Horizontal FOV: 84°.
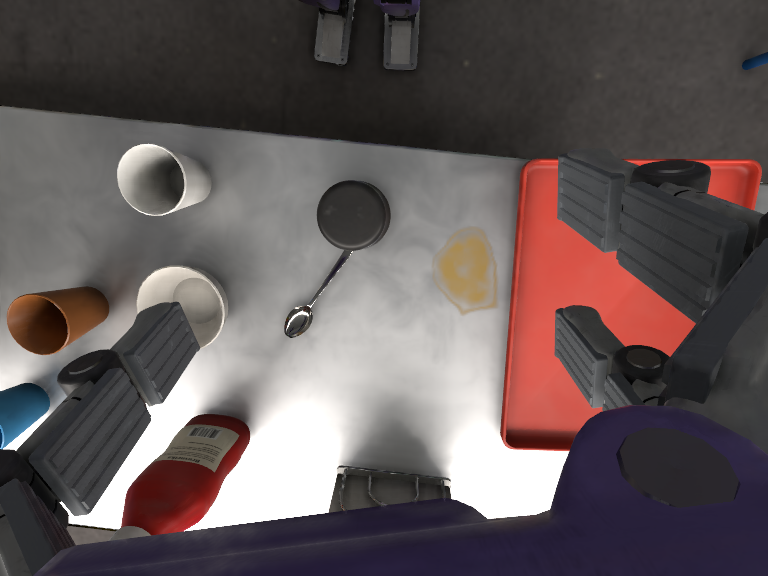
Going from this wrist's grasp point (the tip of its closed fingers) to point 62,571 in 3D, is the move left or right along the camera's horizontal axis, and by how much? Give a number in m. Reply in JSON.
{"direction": "left", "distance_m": 0.024}

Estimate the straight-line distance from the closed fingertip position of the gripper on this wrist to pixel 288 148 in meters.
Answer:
0.367

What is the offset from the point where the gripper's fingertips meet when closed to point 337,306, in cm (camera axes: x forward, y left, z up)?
(35.6, 5.0, -1.9)

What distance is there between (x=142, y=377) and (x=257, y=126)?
1349 mm

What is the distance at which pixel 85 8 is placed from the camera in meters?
1.265

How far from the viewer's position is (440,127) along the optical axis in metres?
1.297

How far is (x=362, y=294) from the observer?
1.635 feet

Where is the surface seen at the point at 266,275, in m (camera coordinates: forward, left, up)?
(0.498, 0.139, 0.015)

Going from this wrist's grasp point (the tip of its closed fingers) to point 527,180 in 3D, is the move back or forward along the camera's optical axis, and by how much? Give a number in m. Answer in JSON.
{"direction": "forward", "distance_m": 0.309}

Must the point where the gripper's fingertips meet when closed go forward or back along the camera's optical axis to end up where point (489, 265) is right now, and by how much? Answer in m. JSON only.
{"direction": "forward", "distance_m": 0.337}

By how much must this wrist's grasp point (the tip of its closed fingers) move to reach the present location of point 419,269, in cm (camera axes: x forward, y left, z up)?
(34.1, -4.7, 2.4)

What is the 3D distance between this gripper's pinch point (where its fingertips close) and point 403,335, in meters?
0.366

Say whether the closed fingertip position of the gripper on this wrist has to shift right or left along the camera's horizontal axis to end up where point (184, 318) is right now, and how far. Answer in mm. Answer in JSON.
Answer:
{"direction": "left", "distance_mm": 64}

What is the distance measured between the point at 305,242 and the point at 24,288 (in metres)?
0.354

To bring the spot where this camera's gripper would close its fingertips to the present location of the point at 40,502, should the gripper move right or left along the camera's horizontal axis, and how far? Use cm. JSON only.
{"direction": "left", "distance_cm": 6.4}

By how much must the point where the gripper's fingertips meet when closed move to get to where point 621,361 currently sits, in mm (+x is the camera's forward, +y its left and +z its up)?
(-27, -73, -18)

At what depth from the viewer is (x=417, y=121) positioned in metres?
1.296

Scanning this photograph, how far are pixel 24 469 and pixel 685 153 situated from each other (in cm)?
161.4

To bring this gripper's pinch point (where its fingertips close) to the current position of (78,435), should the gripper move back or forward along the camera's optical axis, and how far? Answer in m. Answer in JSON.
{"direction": "back", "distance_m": 0.050}

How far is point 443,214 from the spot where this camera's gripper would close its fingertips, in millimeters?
344
